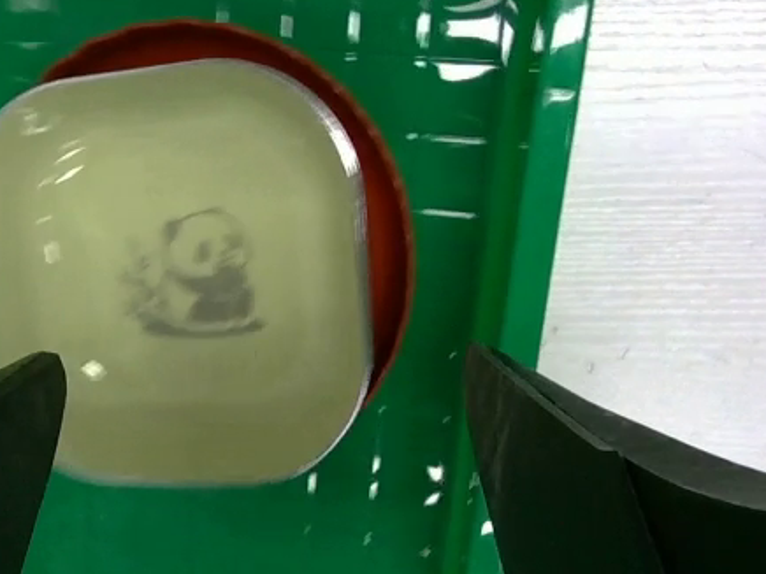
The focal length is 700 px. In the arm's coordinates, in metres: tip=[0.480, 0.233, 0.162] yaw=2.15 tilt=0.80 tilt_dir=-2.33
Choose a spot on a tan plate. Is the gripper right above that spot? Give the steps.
Tan plate: pixel (164, 216)
Going straight down, the gripper lands at: (332, 305)
Offset right in the picture: about -0.063 m
Offset up in the picture: about 0.030 m
Picture right, in the arm's axes = (cos(yaw), sin(yaw)) = (cos(2.15), sin(2.15)) = (-0.547, 0.837)
Picture up, in the arm's axes = (-sin(yaw), cos(yaw)) = (-0.837, -0.547)
Move = offset right * picture right + offset up * picture up = -0.063 * (-0.547, 0.837) + 0.030 * (-0.837, -0.547) = (0.009, -0.069) m
Target = tip + move = (0.480, 0.233) + (0.009, -0.069) = (0.489, 0.164) m
Distance to move = sqrt(0.009^2 + (-0.069)^2) = 0.070 m
Lined up (within 0.02 m)? 0.070 >= 0.02, so no
